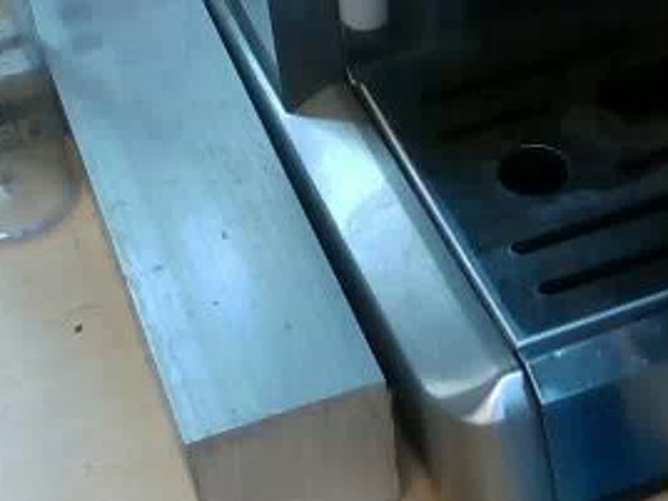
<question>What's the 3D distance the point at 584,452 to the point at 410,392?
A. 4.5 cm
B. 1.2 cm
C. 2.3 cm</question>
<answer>A</answer>
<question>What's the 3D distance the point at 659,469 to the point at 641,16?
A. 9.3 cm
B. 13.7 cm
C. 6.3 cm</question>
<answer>B</answer>
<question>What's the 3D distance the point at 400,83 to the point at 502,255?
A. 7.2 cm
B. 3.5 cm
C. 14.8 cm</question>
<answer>A</answer>
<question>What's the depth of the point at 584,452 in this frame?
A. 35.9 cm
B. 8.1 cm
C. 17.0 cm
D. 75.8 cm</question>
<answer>A</answer>
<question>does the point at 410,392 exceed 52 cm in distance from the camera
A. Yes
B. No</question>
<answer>B</answer>
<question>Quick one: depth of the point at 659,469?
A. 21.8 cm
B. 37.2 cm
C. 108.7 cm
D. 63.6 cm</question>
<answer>B</answer>
